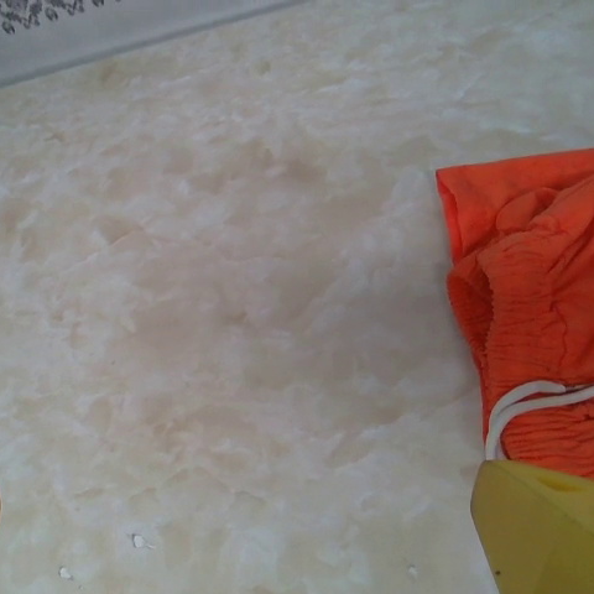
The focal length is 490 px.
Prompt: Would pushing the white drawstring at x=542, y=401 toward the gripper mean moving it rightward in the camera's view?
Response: no

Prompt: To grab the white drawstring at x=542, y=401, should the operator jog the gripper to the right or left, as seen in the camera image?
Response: right

